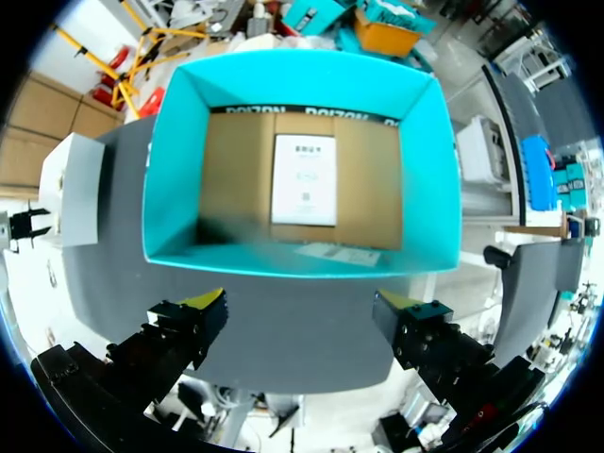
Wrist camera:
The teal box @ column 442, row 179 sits 232 mm from the camera.
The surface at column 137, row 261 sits 346 mm from the camera.
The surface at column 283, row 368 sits 353 mm from the camera.
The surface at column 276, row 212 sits 348 mm from the camera.
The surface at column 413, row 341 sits 65 mm from the camera.
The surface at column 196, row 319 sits 74 mm from the camera.
